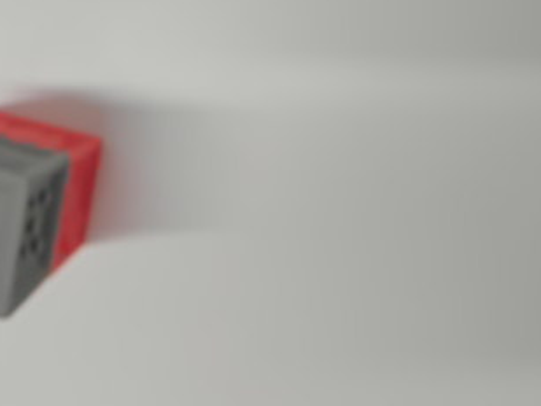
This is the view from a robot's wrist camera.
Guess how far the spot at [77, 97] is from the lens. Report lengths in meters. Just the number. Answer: 0.425
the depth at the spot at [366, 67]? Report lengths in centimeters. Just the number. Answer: 41.2
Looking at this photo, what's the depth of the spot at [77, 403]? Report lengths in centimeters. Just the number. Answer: 45.7
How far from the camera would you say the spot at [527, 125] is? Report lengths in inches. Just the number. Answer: 16.2
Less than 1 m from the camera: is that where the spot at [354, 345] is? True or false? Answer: true
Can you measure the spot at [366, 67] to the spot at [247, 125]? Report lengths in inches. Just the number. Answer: 2.4
